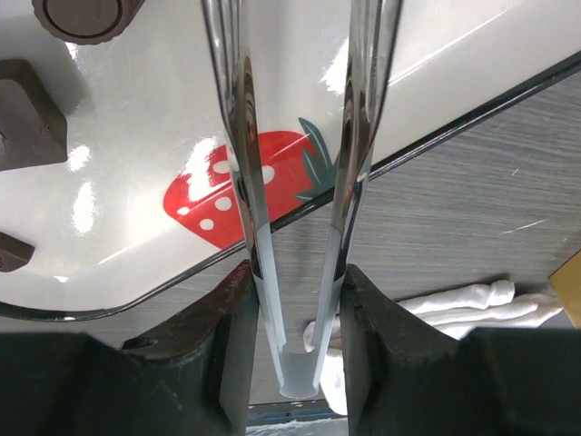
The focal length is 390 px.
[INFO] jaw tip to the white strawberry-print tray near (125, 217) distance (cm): 7
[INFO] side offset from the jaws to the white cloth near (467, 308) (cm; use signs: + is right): 12
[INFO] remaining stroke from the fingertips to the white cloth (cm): 5
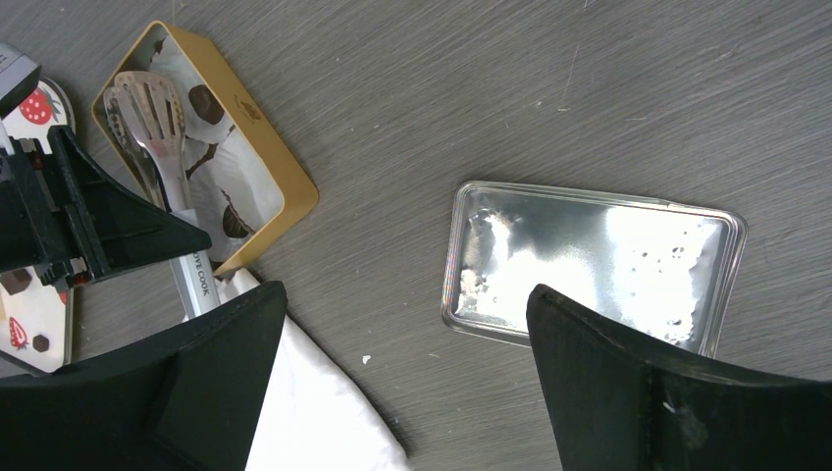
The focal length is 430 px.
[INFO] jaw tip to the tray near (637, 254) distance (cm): 22
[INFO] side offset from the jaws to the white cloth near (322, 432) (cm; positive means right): -8
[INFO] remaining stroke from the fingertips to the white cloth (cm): 3
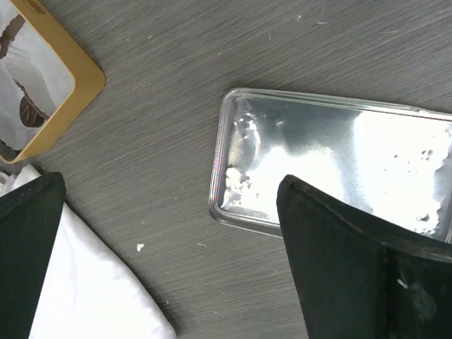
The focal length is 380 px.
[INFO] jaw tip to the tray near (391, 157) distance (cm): 22
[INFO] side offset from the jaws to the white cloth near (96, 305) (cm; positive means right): -8
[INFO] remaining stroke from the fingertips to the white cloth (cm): 3
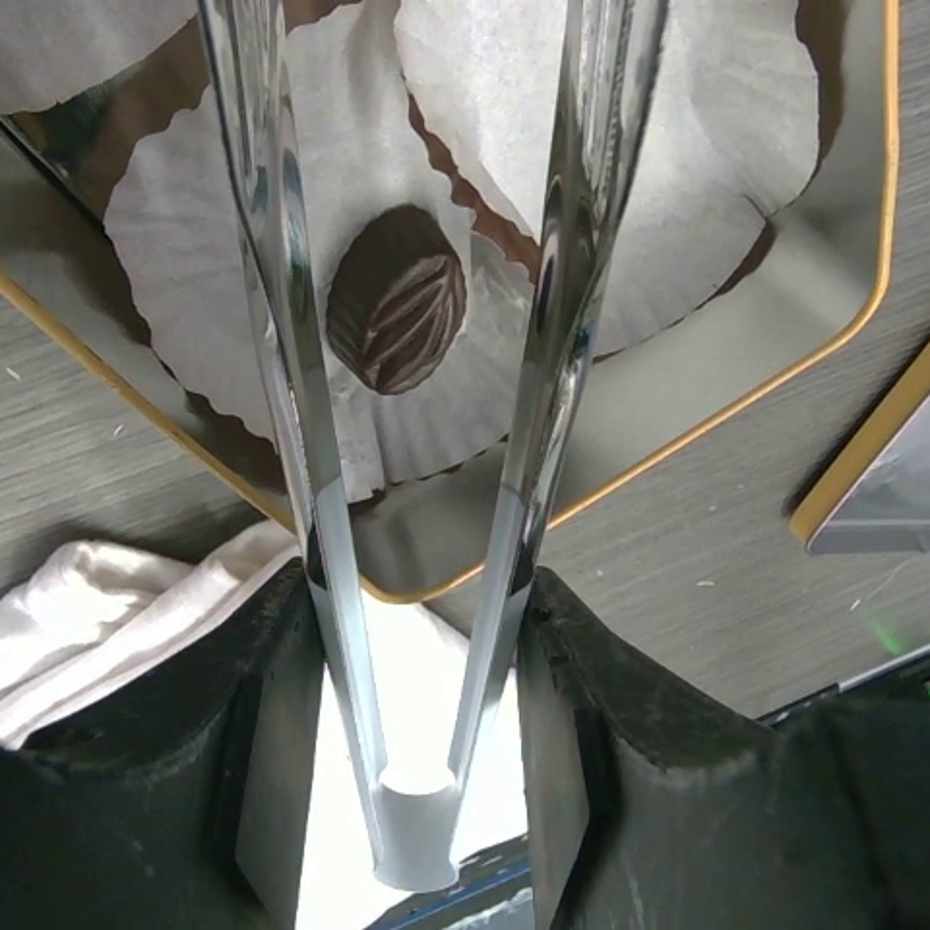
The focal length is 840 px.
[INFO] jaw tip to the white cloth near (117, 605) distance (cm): 9
